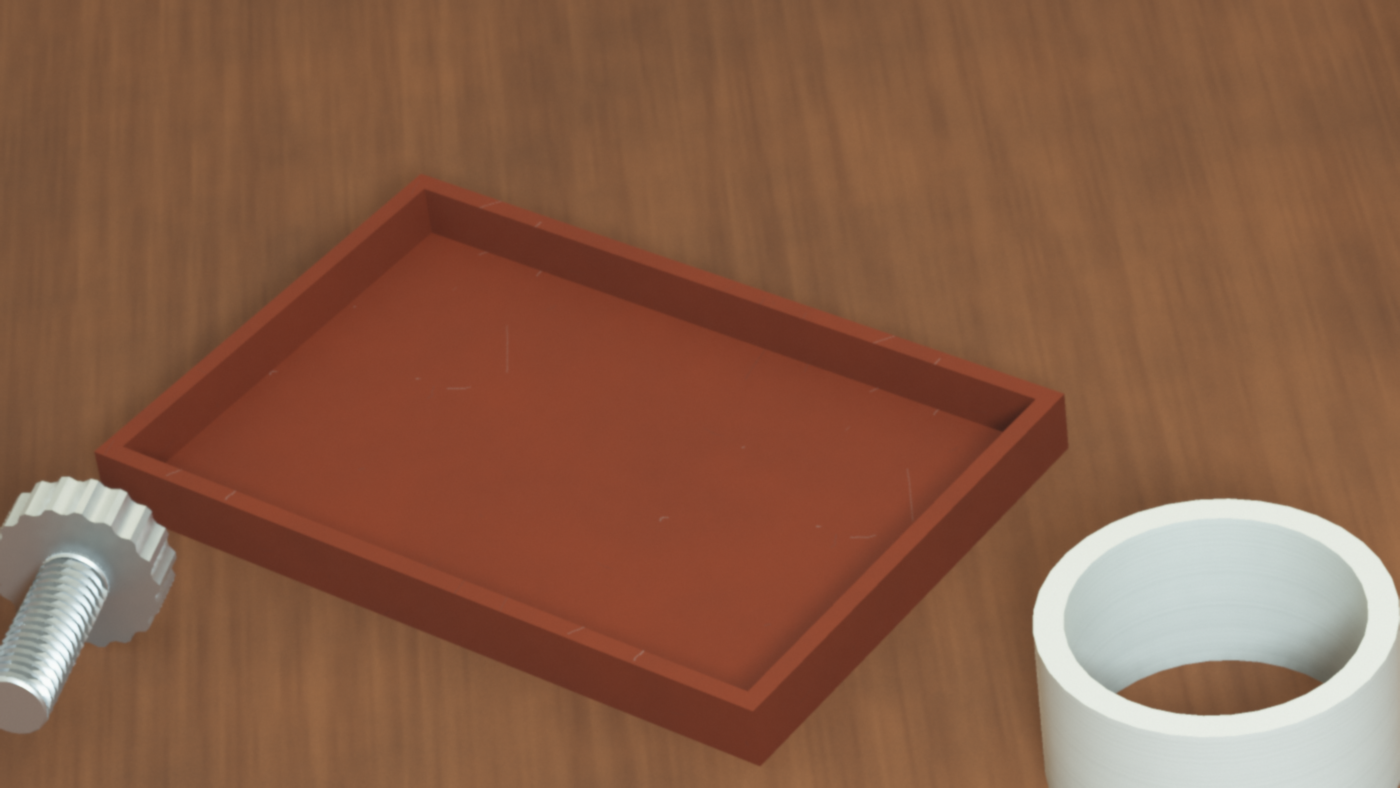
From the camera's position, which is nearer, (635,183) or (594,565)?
(594,565)

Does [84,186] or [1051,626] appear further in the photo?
[84,186]

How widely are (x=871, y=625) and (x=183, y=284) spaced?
276 millimetres

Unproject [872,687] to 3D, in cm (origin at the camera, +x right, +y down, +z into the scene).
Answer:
(4.5, 7.7, 134.3)

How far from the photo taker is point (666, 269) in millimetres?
1466

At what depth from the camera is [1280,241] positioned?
58.20 inches

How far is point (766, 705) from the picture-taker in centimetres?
131.6

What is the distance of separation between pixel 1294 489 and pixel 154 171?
384 millimetres

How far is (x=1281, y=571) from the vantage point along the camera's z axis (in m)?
1.312

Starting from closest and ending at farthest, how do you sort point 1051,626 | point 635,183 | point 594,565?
point 1051,626
point 594,565
point 635,183

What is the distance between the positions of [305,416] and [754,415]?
0.424 ft

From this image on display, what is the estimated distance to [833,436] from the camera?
4.670 feet

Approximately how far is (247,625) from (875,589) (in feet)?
0.574

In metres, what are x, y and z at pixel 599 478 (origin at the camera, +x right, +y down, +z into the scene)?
(-0.028, 0.023, 1.420)

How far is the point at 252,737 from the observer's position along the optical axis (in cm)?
135.3

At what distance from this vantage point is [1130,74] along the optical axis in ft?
5.095

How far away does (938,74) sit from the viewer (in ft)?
5.130

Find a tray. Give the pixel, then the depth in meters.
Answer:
(590, 462), 1.426 meters
